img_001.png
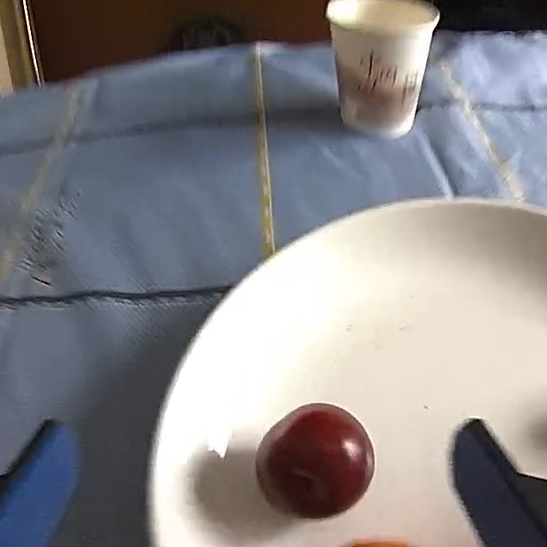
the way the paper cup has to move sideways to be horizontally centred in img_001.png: left.
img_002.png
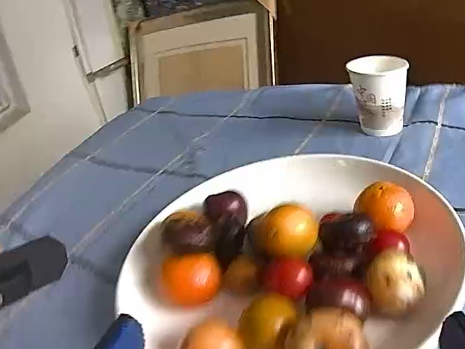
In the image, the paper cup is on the right.
